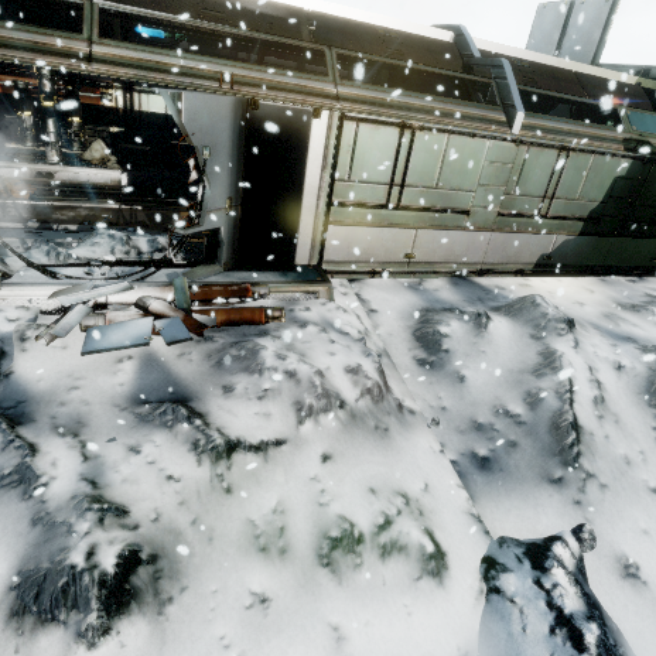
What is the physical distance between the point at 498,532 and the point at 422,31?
32.4 feet

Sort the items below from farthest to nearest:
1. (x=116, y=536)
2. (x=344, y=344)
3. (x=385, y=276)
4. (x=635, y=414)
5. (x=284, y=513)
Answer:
(x=385, y=276) > (x=635, y=414) > (x=344, y=344) > (x=284, y=513) > (x=116, y=536)

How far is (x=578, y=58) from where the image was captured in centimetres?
1466

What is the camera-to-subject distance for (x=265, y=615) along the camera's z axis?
4021mm

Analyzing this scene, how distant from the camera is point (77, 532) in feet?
11.9

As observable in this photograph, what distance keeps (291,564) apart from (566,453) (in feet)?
12.1

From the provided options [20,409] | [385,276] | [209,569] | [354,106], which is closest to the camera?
[209,569]

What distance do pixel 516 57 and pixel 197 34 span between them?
26.2 ft

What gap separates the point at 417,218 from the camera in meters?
8.37

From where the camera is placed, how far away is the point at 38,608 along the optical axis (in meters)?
3.48

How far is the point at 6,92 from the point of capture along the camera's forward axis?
12.0 meters

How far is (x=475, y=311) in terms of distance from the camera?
7.38 meters

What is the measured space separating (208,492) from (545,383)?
4.73 m

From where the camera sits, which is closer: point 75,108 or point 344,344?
point 344,344

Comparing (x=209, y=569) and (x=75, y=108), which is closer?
(x=209, y=569)

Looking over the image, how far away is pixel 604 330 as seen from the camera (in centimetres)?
826

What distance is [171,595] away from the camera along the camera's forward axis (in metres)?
3.88

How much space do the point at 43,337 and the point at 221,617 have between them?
3.72 meters

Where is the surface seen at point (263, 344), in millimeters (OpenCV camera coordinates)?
(-784, 176, 5636)

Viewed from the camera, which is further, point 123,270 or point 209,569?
point 123,270

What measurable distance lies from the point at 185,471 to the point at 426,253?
245 inches

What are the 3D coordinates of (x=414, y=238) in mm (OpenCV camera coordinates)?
(1691, -1762, 8580)

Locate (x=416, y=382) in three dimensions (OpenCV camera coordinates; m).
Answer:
(1.31, 0.77, 6.72)
